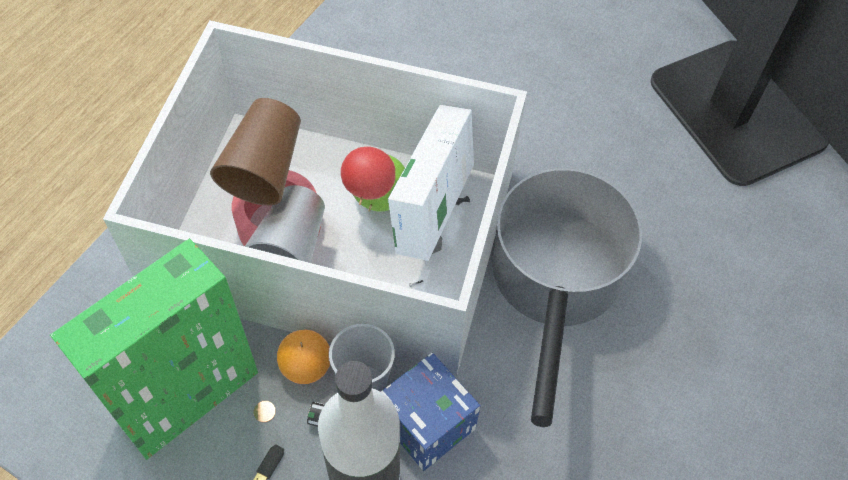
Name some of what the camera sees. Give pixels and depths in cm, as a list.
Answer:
- box (432, 410): 98.4 cm

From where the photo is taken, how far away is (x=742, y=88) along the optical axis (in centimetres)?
121.8

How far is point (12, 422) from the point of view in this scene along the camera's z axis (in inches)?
41.17

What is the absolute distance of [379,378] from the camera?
38.82 inches

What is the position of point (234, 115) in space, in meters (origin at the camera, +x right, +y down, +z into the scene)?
(-0.261, -0.172, 1.273)

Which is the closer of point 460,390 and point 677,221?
point 460,390

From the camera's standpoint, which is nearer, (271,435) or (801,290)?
(271,435)

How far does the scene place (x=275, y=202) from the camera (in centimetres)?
107.3

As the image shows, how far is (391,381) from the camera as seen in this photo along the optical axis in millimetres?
1081

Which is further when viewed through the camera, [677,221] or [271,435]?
[677,221]

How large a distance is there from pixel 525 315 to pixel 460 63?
1.346 feet

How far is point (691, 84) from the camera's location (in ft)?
4.297

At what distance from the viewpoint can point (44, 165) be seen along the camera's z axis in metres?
2.290

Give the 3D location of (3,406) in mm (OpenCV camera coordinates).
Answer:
(-481, 190, 1055)

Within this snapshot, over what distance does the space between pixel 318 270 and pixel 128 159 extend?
59.12 inches

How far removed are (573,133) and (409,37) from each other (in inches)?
11.25

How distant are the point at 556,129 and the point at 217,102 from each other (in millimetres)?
459

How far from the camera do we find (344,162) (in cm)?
109.1
